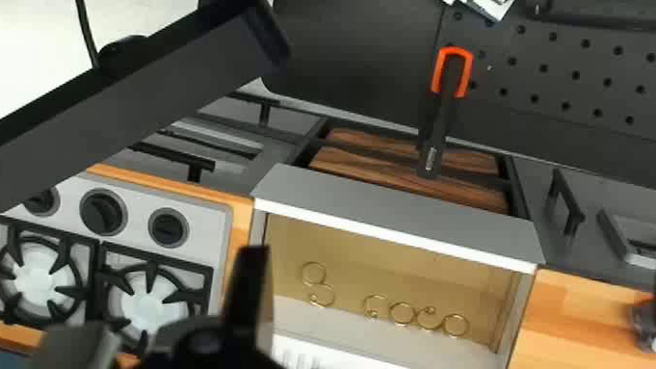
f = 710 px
real distance the surface at 72,166 to the surface at 47,3 ... 1166 mm
camera depth of the surface at 72,166 ... 363 mm
further back: the surface at 522,82 or the surface at 269,108 ... the surface at 269,108
the surface at 47,3 camera range ... 1397 mm
the surface at 613,254 depth ... 880 mm
the surface at 620,74 z-depth ... 587 mm
the surface at 211,227 observed depth ... 847 mm
